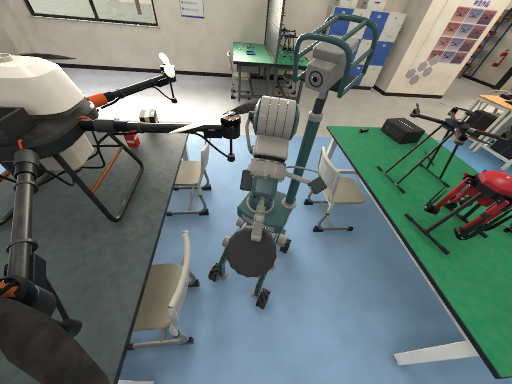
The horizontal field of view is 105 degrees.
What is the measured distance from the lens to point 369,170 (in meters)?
1.658

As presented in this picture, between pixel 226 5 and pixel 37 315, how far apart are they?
19.402 ft

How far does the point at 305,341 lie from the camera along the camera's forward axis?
141.1 cm

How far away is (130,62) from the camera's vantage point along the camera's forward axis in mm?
4952

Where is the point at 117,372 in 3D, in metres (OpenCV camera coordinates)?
(-0.493, 0.642, 0.702)

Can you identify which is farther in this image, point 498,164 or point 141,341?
point 498,164

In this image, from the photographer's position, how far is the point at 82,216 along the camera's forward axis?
113.2 cm

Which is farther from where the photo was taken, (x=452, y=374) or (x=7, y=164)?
(x=452, y=374)

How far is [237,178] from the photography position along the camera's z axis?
100.70 inches

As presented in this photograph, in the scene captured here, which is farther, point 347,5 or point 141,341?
point 347,5

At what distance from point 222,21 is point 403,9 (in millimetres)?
4282

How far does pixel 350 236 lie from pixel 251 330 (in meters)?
1.319

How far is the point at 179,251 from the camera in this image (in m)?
1.806

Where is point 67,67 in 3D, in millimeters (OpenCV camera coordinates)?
(-4684, -3093, 4904)

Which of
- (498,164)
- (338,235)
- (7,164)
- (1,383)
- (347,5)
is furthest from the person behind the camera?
(347,5)

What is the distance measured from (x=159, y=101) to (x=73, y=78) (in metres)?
2.353

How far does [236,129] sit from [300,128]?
2933 mm

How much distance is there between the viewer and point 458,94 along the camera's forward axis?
5.947m

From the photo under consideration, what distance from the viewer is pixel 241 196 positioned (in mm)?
2343

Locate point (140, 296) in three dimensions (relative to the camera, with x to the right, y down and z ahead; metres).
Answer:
(-0.513, 0.464, 0.876)

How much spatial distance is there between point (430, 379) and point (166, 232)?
2298 mm

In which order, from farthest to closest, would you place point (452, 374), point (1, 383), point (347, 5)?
1. point (347, 5)
2. point (452, 374)
3. point (1, 383)

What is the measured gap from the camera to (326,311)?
1556 mm
